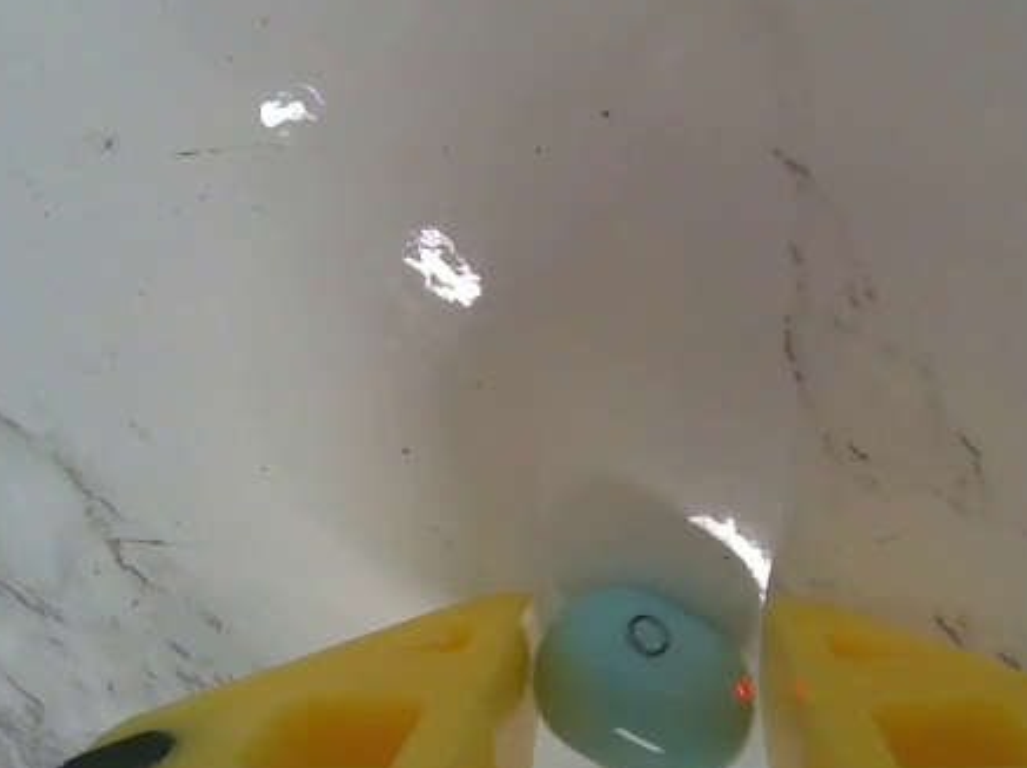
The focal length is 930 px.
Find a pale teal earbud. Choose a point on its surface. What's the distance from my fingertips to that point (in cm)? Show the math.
Where the fingertips would meet: at (650, 636), depth: about 9.3 cm
Pale teal earbud: at (642, 689), depth: about 8.4 cm
Forward = object depth - fingertip depth = 8.4 - 9.3 = -0.9 cm
Right of the fingertips: about -0.1 cm
Down from the fingertips: about 0.1 cm
Distance = sqrt(forward^2 + right^2 + down^2) = sqrt((-0.9)^2 + (-0.1)^2 + 0.1^2) = 0.9 cm
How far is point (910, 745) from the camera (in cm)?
7.1
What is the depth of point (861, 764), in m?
0.060
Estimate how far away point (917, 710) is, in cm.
7.0
